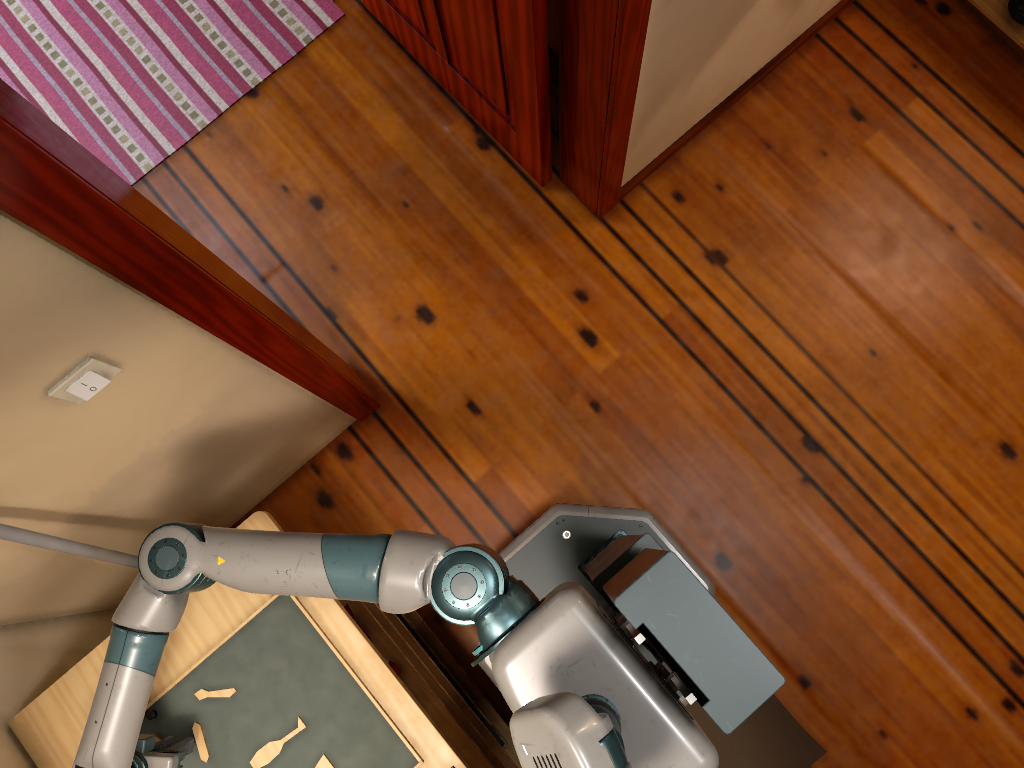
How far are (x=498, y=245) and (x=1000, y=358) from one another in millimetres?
1419

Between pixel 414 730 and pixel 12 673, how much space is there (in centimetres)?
83.3

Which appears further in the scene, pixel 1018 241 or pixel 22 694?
pixel 1018 241

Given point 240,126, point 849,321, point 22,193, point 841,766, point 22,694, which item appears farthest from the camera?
point 240,126

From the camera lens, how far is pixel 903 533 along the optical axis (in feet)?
7.340

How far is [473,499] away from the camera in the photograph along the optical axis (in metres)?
2.320

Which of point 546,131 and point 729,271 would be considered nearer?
point 546,131

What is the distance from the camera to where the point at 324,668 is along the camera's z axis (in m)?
1.525

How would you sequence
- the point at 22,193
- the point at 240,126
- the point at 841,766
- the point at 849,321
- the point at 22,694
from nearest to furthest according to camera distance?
the point at 22,193 → the point at 22,694 → the point at 841,766 → the point at 849,321 → the point at 240,126

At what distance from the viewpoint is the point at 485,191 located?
2.482m

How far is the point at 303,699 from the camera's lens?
1.518 m

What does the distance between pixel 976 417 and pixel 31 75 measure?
2967 mm

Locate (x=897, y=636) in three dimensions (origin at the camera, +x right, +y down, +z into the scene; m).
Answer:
(1.000, 0.655, 2.191)

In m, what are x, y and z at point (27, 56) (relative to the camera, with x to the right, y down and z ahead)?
(-1.518, -1.026, 2.646)

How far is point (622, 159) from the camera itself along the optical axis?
2.144 m

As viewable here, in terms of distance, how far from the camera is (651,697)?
3.547 feet

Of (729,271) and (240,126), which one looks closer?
(729,271)

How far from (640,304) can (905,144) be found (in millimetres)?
899

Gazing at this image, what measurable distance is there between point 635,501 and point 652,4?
125.4cm

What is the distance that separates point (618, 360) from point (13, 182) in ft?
5.679

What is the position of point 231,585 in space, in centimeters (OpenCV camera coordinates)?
(-40.2, 28.9, 121.0)

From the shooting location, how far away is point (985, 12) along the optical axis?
241.6cm

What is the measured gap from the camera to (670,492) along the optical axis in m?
2.292
